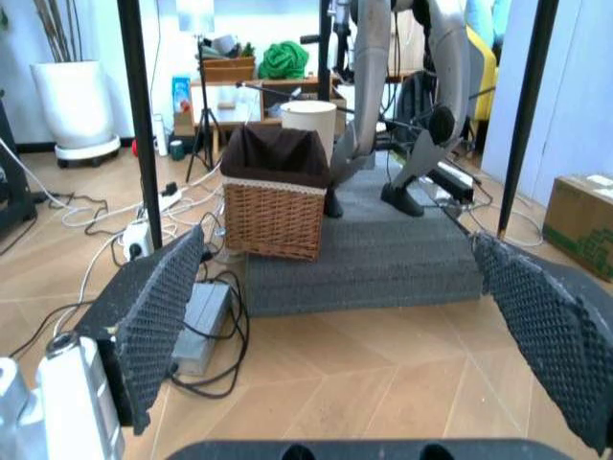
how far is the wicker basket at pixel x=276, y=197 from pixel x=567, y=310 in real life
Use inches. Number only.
33.2
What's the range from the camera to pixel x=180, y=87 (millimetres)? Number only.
2243
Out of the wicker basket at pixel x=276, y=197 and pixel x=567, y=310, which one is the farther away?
wicker basket at pixel x=276, y=197
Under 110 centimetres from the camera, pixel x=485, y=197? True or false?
false
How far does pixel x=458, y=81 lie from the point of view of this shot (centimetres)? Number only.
98.4
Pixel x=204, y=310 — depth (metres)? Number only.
0.925
